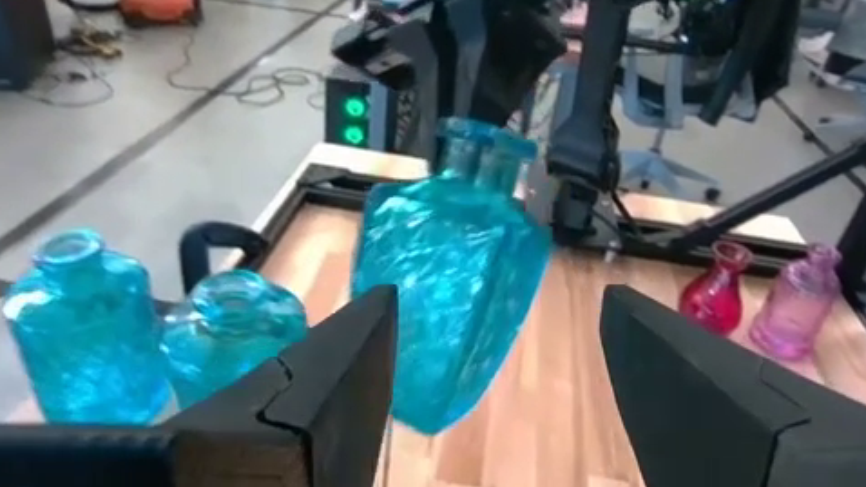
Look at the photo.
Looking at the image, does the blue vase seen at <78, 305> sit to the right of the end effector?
No
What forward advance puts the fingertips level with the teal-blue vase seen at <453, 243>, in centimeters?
10.9 cm or so.
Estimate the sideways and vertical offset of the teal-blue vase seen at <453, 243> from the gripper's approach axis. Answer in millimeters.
Move the gripper 11 mm left and 33 mm down.
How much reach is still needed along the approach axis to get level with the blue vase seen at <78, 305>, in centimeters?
Roughly 14.7 cm.
